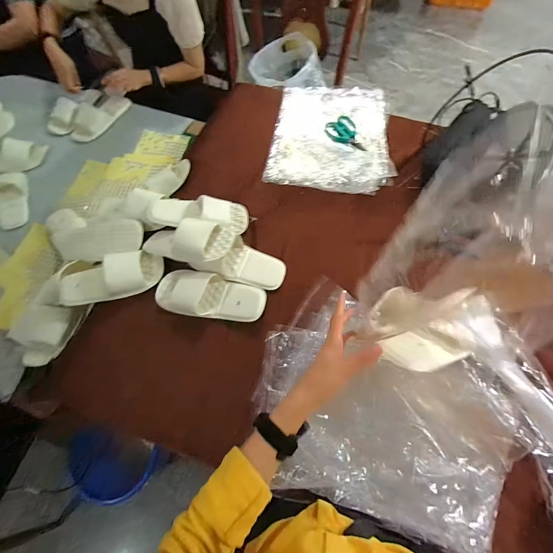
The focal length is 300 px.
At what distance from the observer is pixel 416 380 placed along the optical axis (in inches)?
22.01

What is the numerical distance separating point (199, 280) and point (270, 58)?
1.024 metres

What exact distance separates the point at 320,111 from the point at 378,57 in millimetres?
1828

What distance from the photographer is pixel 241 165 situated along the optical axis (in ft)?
2.662

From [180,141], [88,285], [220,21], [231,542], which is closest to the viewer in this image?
[231,542]

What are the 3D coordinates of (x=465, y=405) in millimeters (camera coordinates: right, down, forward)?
(335, 230, 526)

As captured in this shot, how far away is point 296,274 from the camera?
0.684 metres

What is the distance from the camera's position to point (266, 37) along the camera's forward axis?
1.371 meters

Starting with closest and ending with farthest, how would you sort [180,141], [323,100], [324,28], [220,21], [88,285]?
[88,285], [323,100], [180,141], [324,28], [220,21]

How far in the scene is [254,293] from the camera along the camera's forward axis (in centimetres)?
63.0

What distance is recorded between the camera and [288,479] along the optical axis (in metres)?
0.487

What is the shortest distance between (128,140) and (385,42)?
2.005m

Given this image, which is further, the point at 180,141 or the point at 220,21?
the point at 220,21

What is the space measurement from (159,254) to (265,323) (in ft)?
0.975

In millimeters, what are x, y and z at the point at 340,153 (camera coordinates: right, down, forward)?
(175, -335, 810)

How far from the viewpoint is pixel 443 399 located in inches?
21.32

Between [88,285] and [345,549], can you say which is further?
[88,285]

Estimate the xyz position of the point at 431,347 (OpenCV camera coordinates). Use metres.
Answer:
(0.246, 0.113, 0.472)

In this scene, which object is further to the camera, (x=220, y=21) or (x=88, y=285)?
(x=220, y=21)

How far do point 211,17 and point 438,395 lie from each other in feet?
5.018

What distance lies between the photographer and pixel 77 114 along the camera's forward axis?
0.985 meters

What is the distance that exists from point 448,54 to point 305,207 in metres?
2.150

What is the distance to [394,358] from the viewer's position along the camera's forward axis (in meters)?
0.437
